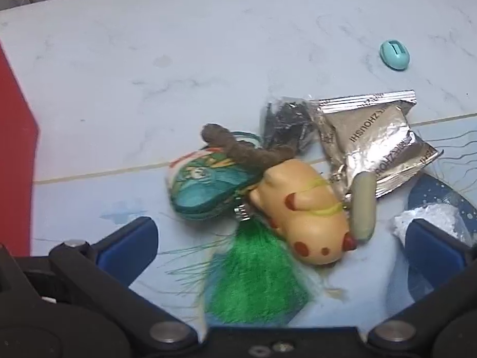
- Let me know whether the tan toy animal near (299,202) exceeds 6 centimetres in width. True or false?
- false
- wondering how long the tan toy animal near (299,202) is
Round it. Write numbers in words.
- seven centimetres
